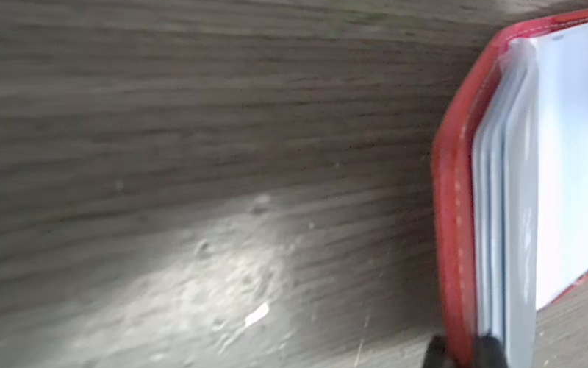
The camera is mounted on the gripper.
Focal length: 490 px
Question: How far is the point at column 207, row 6 from where the picture was taken? A rough figure will do. Use a full sentence.
Answer: The point at column 207, row 6 sits 10 centimeters from the camera.

Question: How far is the point at column 15, row 18 from where the picture was taken? A rough figure will do. Use a full sentence.
Answer: The point at column 15, row 18 sits 9 centimeters from the camera.

Question: How far is the point at column 555, row 283 from where the picture was taken? A rough figure will do. Use a full sentence.
Answer: The point at column 555, row 283 sits 17 centimeters from the camera.

